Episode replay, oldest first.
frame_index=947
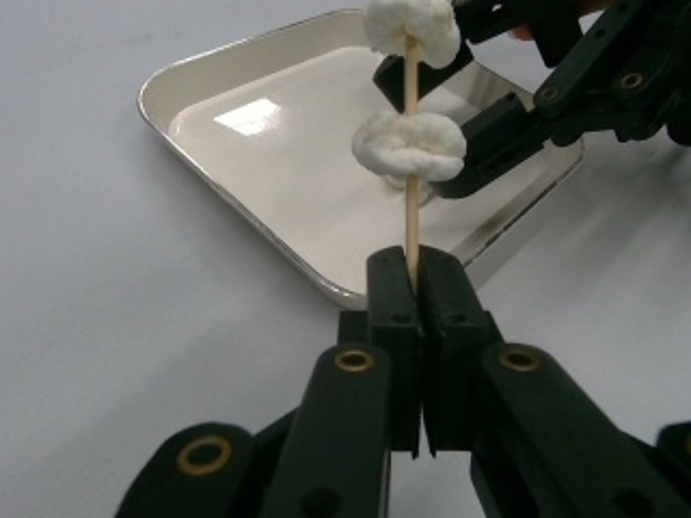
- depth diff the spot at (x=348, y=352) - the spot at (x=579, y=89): -68 mm
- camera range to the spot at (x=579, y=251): 188 mm
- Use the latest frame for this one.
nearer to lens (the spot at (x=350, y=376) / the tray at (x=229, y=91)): the spot at (x=350, y=376)
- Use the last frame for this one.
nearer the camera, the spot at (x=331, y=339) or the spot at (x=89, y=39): the spot at (x=331, y=339)
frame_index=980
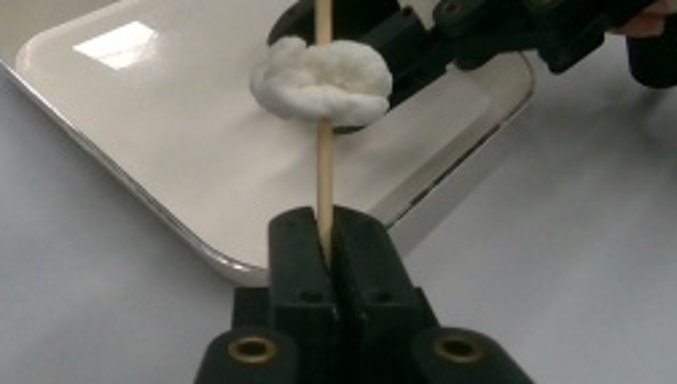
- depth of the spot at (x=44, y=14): 198 mm
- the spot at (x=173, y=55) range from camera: 209 mm
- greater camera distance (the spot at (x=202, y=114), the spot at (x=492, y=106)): the spot at (x=492, y=106)
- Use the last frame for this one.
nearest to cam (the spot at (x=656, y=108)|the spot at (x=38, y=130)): the spot at (x=38, y=130)
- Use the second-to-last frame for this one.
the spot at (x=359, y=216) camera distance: 183 mm
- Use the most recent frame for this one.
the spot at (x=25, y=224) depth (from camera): 151 mm
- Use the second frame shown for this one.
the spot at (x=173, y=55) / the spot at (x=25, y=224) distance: 86 mm
